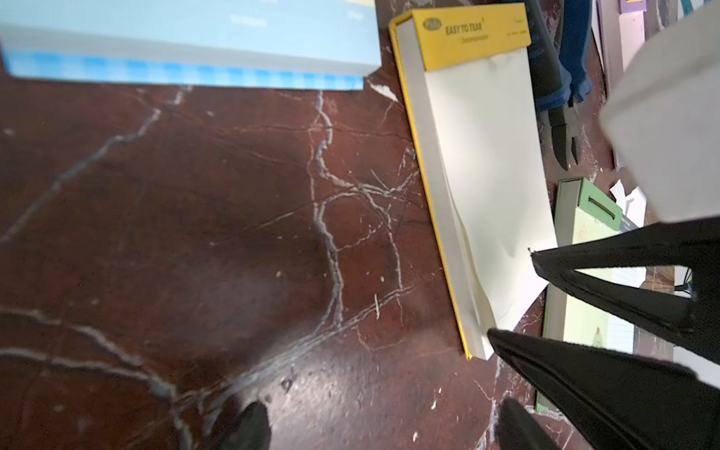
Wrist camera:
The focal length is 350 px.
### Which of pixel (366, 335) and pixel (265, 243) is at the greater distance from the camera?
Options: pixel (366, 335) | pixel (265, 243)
pixel (366, 335)

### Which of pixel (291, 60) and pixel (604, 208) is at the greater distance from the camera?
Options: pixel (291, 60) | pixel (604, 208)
pixel (604, 208)

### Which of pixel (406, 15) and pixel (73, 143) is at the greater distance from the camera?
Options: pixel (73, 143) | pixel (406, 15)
pixel (406, 15)

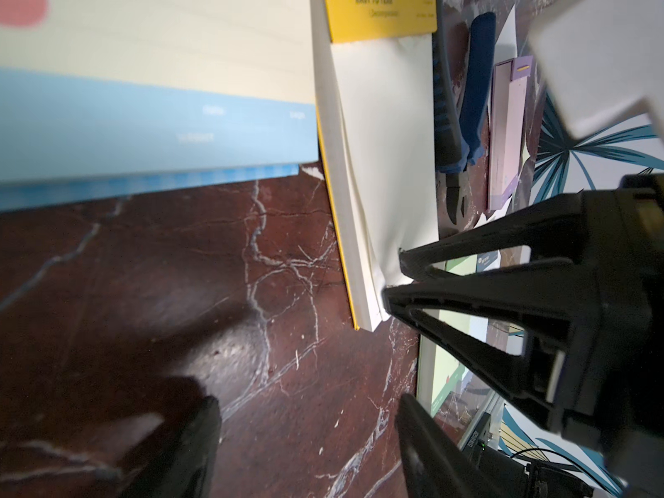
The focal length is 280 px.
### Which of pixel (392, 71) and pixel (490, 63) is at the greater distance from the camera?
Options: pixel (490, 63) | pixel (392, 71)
pixel (490, 63)

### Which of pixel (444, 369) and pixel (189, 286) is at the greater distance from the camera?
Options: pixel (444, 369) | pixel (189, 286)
pixel (444, 369)

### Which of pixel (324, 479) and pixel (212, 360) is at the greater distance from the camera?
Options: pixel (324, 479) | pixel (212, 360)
pixel (324, 479)

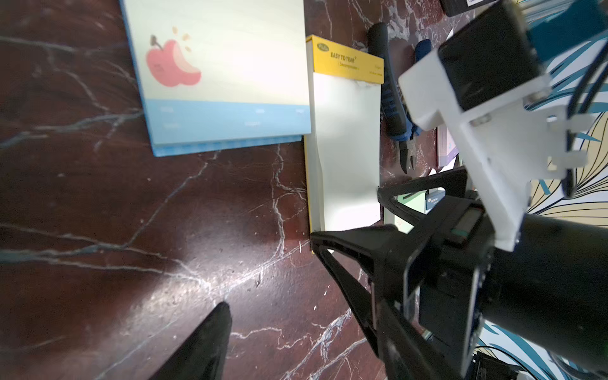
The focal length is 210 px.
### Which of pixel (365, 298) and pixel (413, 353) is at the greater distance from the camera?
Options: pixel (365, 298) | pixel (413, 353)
pixel (365, 298)

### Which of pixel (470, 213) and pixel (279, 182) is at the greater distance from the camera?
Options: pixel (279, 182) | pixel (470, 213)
pixel (279, 182)

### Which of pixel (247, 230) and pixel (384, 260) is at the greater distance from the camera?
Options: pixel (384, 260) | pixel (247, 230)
pixel (247, 230)

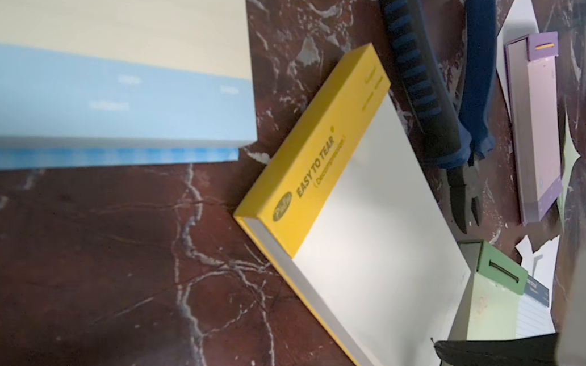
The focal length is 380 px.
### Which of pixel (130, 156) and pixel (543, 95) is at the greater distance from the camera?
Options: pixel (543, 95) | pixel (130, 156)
pixel (543, 95)

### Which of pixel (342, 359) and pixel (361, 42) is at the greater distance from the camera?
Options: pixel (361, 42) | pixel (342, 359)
pixel (361, 42)

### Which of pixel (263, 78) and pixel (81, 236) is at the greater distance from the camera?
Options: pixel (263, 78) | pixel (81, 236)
pixel (263, 78)

